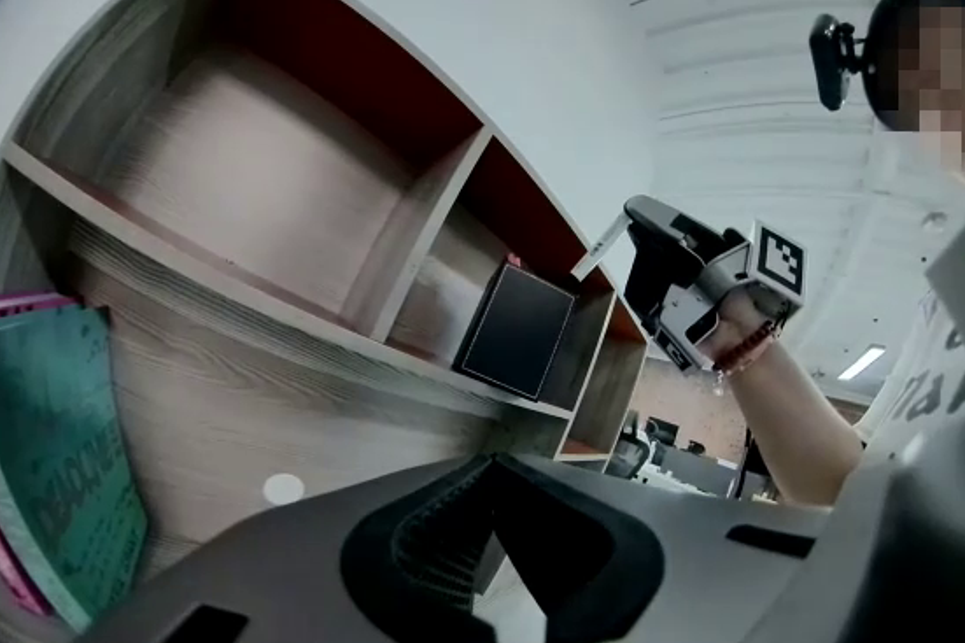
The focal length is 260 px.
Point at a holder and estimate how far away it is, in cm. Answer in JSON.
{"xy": [519, 332], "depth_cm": 25.2}
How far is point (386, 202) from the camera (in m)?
0.285
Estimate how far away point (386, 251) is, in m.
0.227
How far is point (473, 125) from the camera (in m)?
0.202
